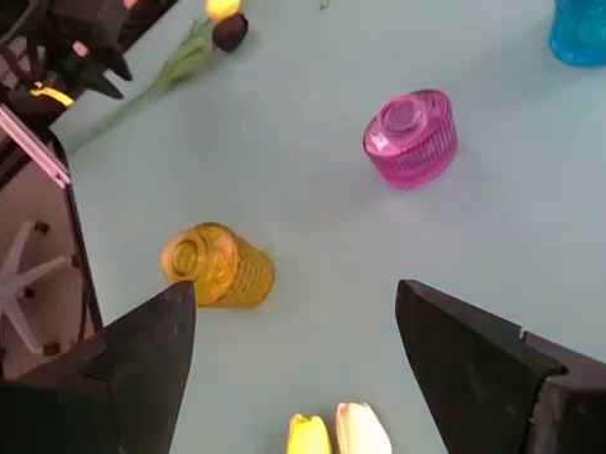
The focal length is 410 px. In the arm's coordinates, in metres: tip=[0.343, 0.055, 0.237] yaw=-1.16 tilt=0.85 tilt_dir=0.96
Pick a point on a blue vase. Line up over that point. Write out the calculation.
Blue vase: at (602, 29)
Where the gripper would land: (446, 345)
Offset right in the picture: about 0.134 m
Offset up in the picture: about 0.201 m
Picture right, in the arm's axes = (cos(yaw), sin(yaw)) = (cos(-1.16), sin(-1.16)) = (0.399, -0.917)
Picture up, in the arm's axes = (-sin(yaw), cos(yaw)) = (0.917, 0.399)
Move = offset right * picture right + offset up * picture up = 0.134 * (0.399, -0.917) + 0.201 * (0.917, 0.399) = (0.238, -0.043) m
Target = tip + move = (0.343, 0.055) + (0.238, -0.043) = (0.581, 0.012) m
Length of the move = sqrt(0.238^2 + (-0.043)^2) = 0.242 m
Lined up to begin with (within 0.02 m)? 0.242 >= 0.02, so no
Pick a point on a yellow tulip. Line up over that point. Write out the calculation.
Yellow tulip: at (302, 428)
Where the gripper would land: (446, 345)
Offset right in the picture: about -0.109 m
Offset up in the picture: about -0.060 m
Picture right, in the arm's axes = (cos(yaw), sin(yaw)) = (cos(-1.16), sin(-1.16)) = (0.399, -0.917)
Picture up, in the arm's axes = (-sin(yaw), cos(yaw)) = (0.917, 0.399)
Move = offset right * picture right + offset up * picture up = -0.109 * (0.399, -0.917) + (-0.060) * (0.917, 0.399) = (-0.099, 0.076) m
Target = tip + move = (0.343, 0.055) + (-0.099, 0.076) = (0.244, 0.131) m
Length of the move = sqrt((-0.099)^2 + 0.076^2) = 0.125 m
Lined up to begin with (within 0.02 m)? 0.125 >= 0.02, so no
